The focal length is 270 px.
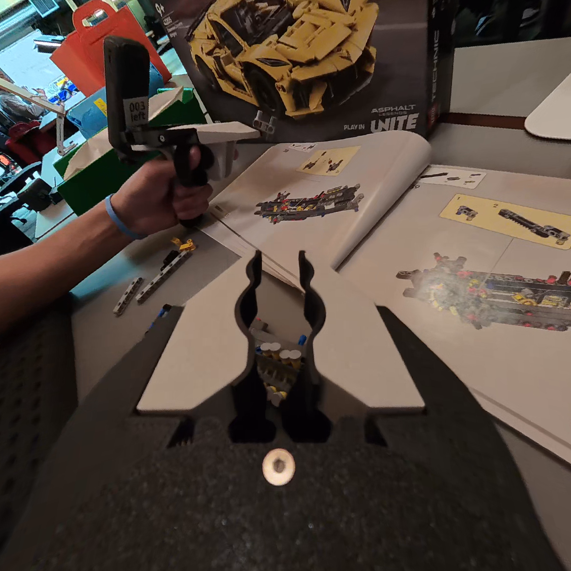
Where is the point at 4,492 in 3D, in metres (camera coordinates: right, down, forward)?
(-0.227, 0.166, 0.220)

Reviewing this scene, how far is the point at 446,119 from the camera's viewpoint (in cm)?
31.4

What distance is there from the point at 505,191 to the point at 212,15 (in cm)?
39.8

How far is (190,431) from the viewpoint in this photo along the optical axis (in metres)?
0.063

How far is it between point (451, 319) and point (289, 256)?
0.144 m

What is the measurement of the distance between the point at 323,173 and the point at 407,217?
130 mm

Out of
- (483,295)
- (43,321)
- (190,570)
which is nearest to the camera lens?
(190,570)

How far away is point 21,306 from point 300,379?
1.293 feet

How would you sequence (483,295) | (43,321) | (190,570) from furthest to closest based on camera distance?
(43,321) > (483,295) > (190,570)

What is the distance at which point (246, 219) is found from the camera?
346mm

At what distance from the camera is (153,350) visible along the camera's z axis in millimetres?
78

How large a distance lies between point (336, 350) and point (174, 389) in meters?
0.044

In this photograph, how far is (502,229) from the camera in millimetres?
205

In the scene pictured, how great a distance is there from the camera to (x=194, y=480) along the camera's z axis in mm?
48

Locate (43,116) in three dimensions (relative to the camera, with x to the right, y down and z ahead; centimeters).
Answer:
(-234.4, -164.6, 256.8)

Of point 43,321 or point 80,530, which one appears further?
point 43,321

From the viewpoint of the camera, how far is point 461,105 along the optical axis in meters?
0.318

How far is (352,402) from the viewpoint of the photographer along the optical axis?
6.6 centimetres

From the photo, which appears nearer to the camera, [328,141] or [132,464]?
[132,464]

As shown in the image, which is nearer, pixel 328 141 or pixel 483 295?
pixel 483 295

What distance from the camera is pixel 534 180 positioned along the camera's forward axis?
0.219m

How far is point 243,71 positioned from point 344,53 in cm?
16.2

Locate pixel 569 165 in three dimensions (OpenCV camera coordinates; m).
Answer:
(0.230, -0.098, 0.219)
